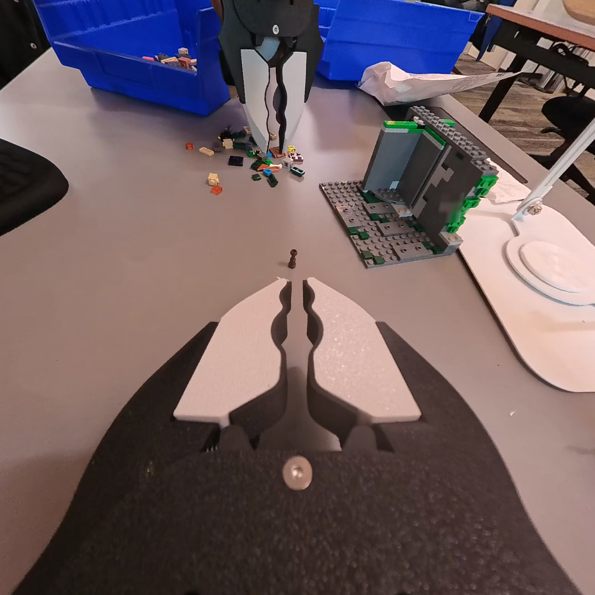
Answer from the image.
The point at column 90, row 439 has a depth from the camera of 13.1 centimeters.
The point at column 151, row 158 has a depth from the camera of 28.1 centimeters.
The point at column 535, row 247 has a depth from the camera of 24.6 centimeters.
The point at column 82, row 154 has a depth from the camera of 27.1 centimeters.
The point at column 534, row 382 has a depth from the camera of 17.8 centimeters.
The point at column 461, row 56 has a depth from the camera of 370.3 centimeters.
